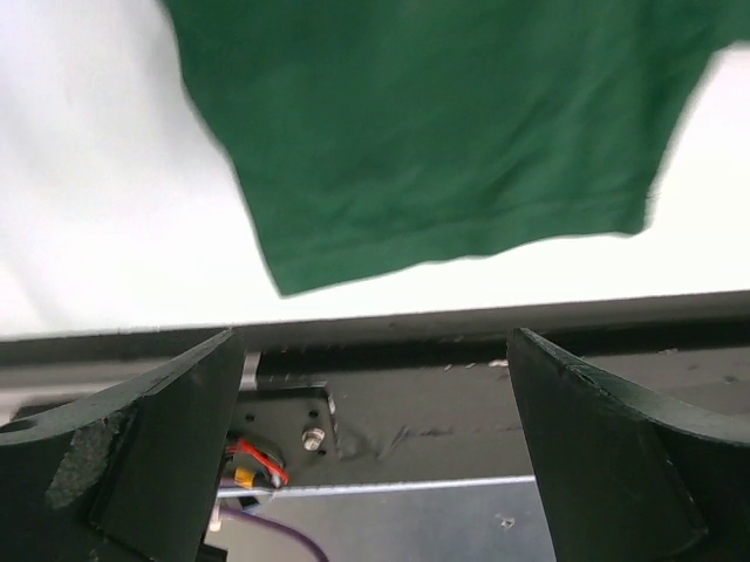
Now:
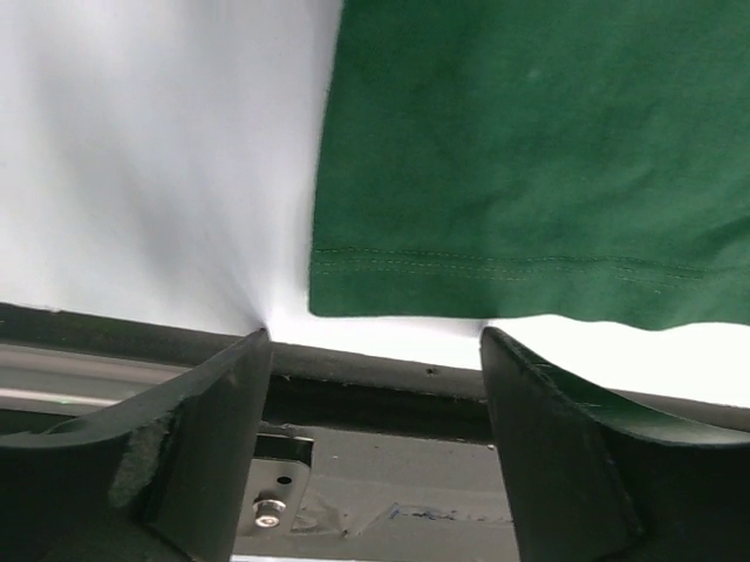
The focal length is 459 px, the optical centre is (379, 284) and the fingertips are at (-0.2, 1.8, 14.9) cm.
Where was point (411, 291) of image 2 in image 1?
[329, 269]
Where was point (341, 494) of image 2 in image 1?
[361, 423]
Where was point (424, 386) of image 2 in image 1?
[393, 338]
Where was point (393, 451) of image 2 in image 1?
[381, 384]
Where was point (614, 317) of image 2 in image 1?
[461, 255]
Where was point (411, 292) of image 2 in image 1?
[329, 269]
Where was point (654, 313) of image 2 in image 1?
[483, 245]
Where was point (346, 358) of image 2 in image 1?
[318, 326]
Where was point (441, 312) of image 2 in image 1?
[351, 276]
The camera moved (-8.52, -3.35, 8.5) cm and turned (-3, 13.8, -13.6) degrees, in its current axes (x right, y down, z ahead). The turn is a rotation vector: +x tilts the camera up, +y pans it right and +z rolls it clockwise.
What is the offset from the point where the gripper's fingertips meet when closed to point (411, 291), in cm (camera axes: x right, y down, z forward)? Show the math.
In image 1: (329, 269)
Lens distortion: small
Corrected for the turn = (329, 269) rotated by (3, -13.8, 13.6) degrees = (221, 218)
Shift in x = 221 - 411 = -190 px
Pixels from centre = 221 - 379 = -158 px
Depth = (focal length · move right - pixels from centre · move ahead) / shift = (459 · (-8.52) - (-158) · 8.5) / (-190) = (-3910.68 - (-1343)) / (-190) = -2567.68 / (-190) = 13.5 cm
Right of the camera = (x - centre x) · depth / focal length = (411 - 379) · 13.5 / 459 = 0.9 cm
Down from the camera = (y - centre y) · depth / focal length = (291 - 284) · 13.5 / 459 = 0.2 cm
Offset = (right, down, depth) - fingertips = (0.9, 0.2, 13.5) - (-0.2, 1.8, 14.9) = (1.1, -1.6, -1.4) cm
Would the fingertips close on that exact spot? no
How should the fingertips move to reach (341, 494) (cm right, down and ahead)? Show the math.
In image 1: (361, 423)
Lens distortion: small
Corrected for the turn = (361, 423) rotated by (3, -13.8, 13.6) degrees = (218, 381)
Shift in x = 218 - 341 = -123 px
Pixels from centre = 218 - 379 = -161 px
Depth = (focal length · move right - pixels from centre · move ahead) / shift = (459 · (-8.52) - (-161) · 8.5) / (-123) = (-3910.68 - (-1368.5)) / (-123) = -2542.18 / (-123) = 20.7 cm
Right of the camera = (x - centre x) · depth / focal length = (341 - 379) · 20.7 / 459 = -1.7 cm
Down from the camera = (y - centre y) · depth / focal length = (494 - 284) · 20.7 / 459 = 9.5 cm
Offset = (right, down, depth) - fingertips = (-1.7, 9.5, 20.7) - (-0.2, 1.8, 14.9) = (-1.5, 7.7, 5.8) cm
Would the fingertips close on that exact spot? no
